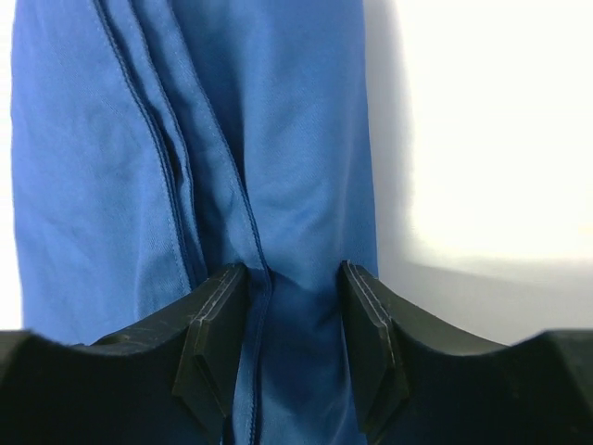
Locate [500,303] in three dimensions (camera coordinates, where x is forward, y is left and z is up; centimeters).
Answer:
(12.9, -7.3, -2.9)

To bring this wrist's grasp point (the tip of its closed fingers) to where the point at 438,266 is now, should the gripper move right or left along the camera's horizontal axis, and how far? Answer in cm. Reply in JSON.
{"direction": "right", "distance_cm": 5.9}

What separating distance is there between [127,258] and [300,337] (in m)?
0.084

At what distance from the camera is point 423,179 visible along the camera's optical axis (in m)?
0.142

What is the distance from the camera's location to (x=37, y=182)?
0.182m

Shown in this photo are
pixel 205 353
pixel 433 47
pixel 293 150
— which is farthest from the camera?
pixel 433 47

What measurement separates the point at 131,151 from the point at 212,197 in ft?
0.128

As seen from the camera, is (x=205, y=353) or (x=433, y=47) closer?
(x=205, y=353)

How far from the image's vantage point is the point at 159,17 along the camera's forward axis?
125 mm

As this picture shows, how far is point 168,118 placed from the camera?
0.126 metres

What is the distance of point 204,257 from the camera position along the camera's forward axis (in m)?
0.135

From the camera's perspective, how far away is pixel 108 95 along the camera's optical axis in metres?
0.135

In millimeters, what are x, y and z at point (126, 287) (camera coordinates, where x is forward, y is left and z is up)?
(161, 75, -30)

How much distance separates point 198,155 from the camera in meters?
0.129

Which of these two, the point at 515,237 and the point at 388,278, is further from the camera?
the point at 388,278

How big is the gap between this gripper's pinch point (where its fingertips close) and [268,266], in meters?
0.026

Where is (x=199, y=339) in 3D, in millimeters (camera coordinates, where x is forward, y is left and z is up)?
(75, 20, -24)

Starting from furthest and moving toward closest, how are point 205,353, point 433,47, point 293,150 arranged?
point 433,47 → point 293,150 → point 205,353

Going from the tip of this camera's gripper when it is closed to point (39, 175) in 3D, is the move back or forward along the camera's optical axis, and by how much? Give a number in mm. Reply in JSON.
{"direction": "forward", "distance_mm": 30}

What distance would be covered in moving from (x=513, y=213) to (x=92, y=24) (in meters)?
0.163

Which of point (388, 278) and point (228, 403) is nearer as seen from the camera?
point (228, 403)

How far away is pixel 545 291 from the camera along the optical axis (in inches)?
4.77

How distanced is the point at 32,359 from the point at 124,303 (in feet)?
0.475

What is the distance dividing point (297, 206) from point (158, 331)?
2.34 inches

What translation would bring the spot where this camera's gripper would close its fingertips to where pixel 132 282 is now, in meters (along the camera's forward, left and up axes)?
(0.008, 0.067, -0.008)

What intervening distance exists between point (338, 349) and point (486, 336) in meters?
0.054

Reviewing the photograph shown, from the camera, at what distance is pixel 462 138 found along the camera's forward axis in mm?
134
